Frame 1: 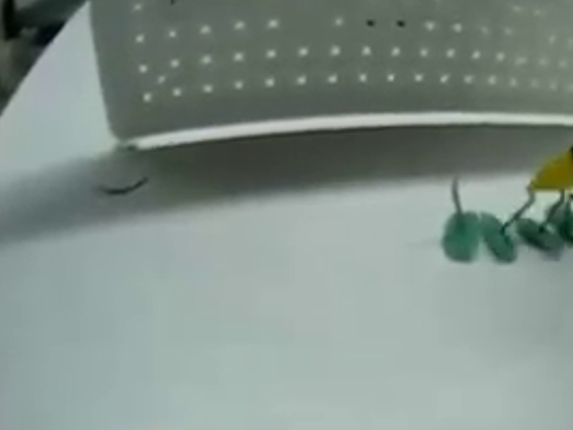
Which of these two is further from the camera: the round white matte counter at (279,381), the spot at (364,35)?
The spot at (364,35).
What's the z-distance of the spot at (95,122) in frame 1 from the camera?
Roughly 427 mm.
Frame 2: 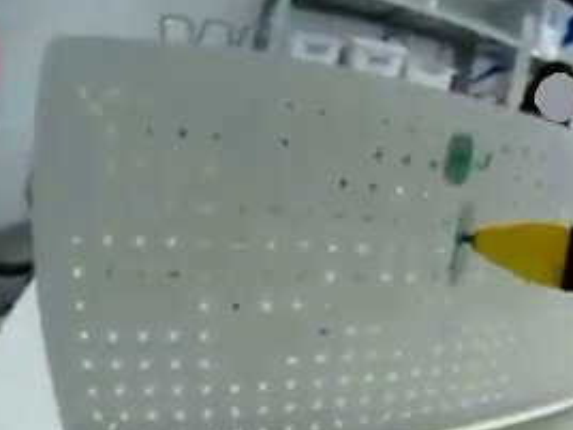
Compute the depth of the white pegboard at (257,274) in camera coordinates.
Roughly 358 mm.
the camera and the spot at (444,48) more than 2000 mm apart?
Yes.
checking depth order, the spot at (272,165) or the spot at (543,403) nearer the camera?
The spot at (272,165).
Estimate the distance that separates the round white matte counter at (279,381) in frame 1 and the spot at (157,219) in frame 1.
Roughly 156 mm.
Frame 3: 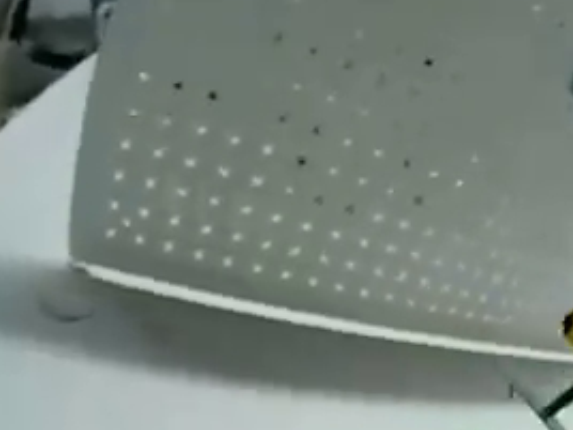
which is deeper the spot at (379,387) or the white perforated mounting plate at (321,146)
The spot at (379,387).
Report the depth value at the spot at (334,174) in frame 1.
Roughly 360 mm.
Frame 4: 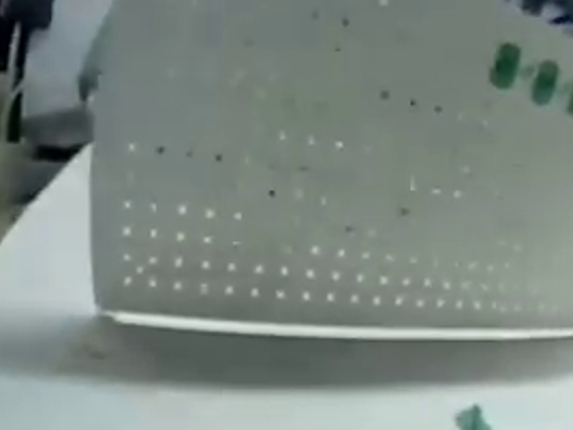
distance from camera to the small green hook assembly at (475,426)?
Roughly 356 mm.
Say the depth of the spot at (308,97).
Roughly 371 mm.
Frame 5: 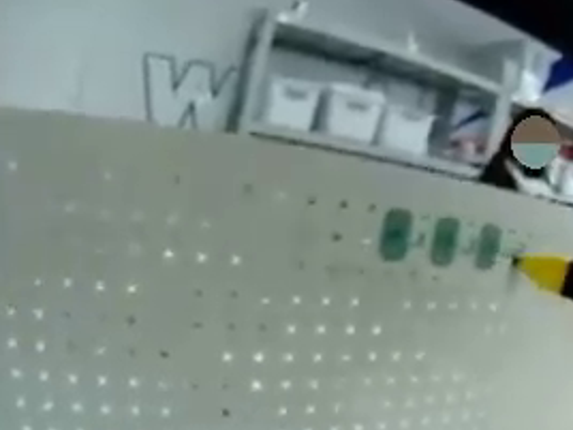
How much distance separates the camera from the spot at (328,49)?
Roughly 2574 mm.
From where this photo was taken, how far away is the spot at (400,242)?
Roughly 371 mm.
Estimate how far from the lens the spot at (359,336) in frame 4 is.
Roughly 483 mm.
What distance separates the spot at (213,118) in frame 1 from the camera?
Roughly 383 mm.
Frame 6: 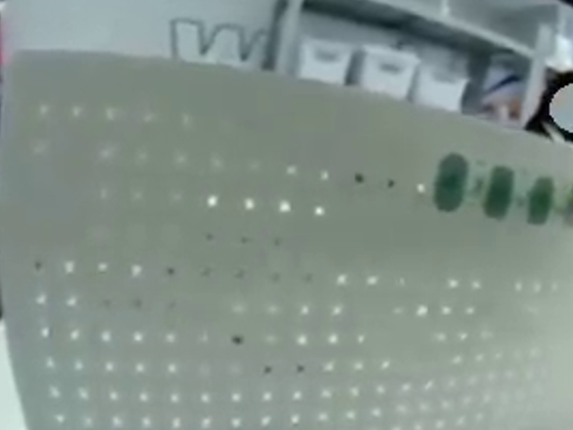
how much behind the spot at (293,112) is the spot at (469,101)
Roughly 2665 mm.
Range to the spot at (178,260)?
Roughly 316 mm.
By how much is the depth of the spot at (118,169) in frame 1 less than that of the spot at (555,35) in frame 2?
2204 mm.
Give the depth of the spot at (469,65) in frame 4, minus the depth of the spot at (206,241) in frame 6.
52 mm.
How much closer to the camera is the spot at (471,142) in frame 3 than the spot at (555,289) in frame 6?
63 mm.
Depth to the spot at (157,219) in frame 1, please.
Roughly 330 mm.
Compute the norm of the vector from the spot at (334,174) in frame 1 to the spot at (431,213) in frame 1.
Roughly 82 mm.
